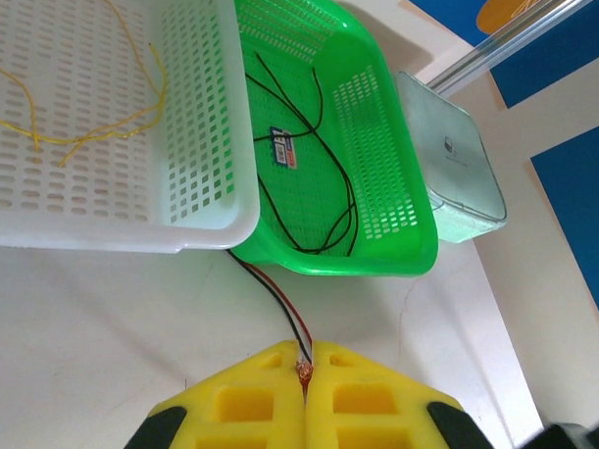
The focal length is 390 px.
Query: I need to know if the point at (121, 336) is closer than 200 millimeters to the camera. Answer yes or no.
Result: No.
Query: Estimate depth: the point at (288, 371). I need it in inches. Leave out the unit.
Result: 3.0
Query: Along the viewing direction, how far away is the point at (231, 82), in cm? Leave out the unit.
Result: 31.8
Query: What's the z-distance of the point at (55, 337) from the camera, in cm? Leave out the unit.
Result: 26.4
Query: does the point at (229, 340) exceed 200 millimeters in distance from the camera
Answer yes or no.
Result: Yes.
